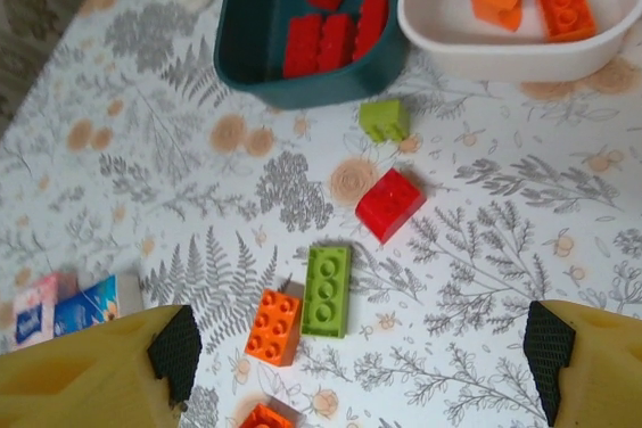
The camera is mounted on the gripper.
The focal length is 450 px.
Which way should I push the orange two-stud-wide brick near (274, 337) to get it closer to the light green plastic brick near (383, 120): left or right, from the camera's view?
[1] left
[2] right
2
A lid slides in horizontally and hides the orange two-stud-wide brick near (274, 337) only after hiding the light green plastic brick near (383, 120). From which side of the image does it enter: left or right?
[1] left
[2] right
2
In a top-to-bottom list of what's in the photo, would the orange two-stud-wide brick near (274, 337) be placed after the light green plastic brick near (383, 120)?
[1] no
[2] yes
2
